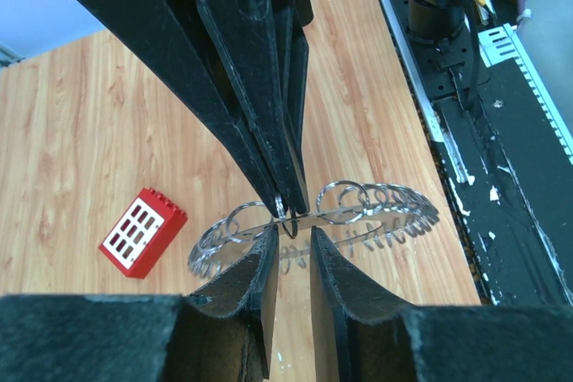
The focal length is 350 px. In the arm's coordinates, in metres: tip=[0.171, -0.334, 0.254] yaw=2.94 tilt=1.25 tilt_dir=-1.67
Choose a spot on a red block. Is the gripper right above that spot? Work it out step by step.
Red block: at (146, 228)
Where the gripper would land: (364, 284)
Offset right in the image ~ -0.254 m
Offset up in the image ~ 0.066 m
Image right, in the arm's axes = (cos(yaw), sin(yaw)) = (cos(2.94), sin(2.94)) = (-0.980, 0.200)
Image up, in the arm's axes = (-sin(yaw), cos(yaw)) = (-0.200, -0.980)
Move = offset right * image right + offset up * image up = -0.254 * (-0.980, 0.200) + 0.066 * (-0.200, -0.980) = (0.236, -0.115) m
New position = tip + move = (0.171, -0.334) + (0.236, -0.115) = (0.407, -0.449) m
Length of the move = sqrt(0.236**2 + (-0.115)**2) = 0.263 m
Lined up (within 0.02 m)? 0.263 >= 0.02, so no
